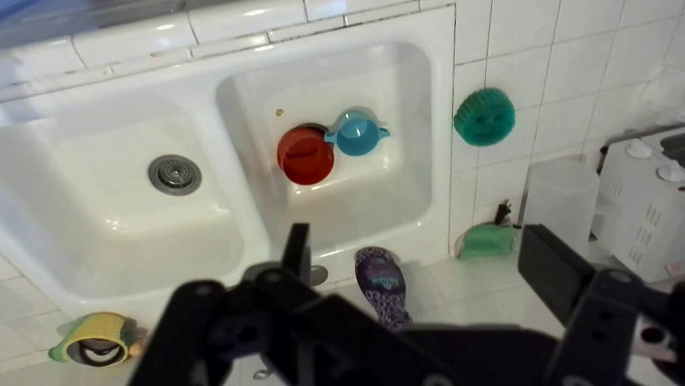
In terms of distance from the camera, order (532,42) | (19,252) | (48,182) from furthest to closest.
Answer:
(48,182)
(19,252)
(532,42)

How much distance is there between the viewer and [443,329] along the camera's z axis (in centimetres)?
9.4

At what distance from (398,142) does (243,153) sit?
0.363 m

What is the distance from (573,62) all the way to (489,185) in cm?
27.1

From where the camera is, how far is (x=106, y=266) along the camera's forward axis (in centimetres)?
88.6

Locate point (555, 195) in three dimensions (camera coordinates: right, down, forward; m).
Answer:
(0.416, 0.002, 0.771)

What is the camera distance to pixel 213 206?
0.971 m

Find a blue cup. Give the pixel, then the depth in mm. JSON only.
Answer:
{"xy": [357, 134], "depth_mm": 866}

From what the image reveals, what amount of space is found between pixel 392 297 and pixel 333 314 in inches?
27.18

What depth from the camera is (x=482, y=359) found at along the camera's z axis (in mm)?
86

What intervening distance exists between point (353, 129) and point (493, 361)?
0.797 metres

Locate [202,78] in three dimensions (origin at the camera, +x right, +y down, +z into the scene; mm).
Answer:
(-211, -175, 590)

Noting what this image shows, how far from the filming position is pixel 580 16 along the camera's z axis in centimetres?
63.2

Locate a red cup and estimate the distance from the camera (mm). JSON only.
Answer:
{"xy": [305, 155], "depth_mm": 916}

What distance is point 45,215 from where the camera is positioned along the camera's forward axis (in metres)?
0.782

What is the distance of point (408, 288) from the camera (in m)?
0.887

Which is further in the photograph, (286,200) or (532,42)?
(286,200)

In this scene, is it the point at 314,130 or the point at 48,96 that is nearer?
the point at 48,96

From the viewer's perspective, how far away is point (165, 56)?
55.7cm
